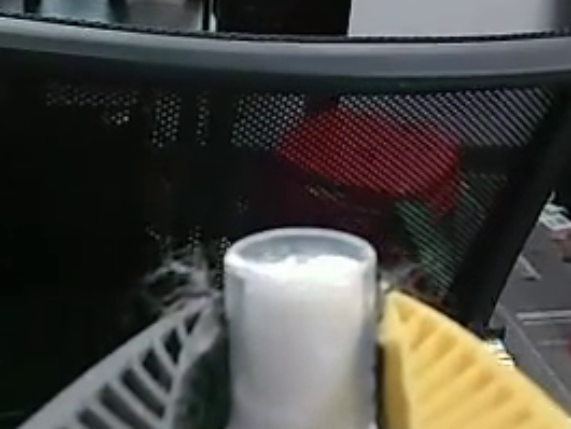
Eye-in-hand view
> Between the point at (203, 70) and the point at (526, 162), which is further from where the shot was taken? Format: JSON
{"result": "point at (526, 162)"}
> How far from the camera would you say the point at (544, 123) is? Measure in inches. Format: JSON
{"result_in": 19.0}
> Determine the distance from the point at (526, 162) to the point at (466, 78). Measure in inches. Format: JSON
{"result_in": 3.2}
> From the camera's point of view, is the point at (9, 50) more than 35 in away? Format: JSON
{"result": false}
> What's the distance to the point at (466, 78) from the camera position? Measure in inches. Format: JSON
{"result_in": 17.3}
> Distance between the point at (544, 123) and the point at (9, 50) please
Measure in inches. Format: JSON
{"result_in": 10.1}
